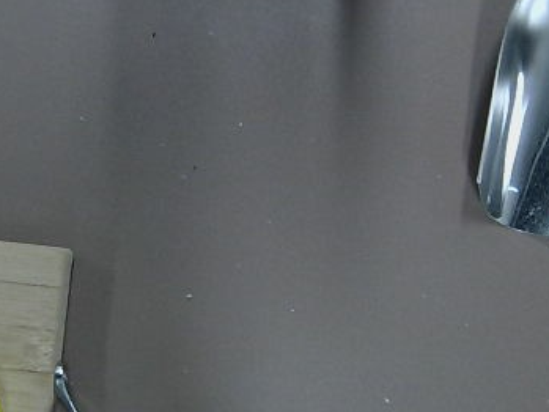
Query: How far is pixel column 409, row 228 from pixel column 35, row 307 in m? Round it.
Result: It's about 0.20 m.
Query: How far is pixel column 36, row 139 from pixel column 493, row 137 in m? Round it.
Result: It's about 0.24 m.
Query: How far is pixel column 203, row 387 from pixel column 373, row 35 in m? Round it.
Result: It's about 0.21 m.
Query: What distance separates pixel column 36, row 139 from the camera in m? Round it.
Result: Roughly 0.39 m.
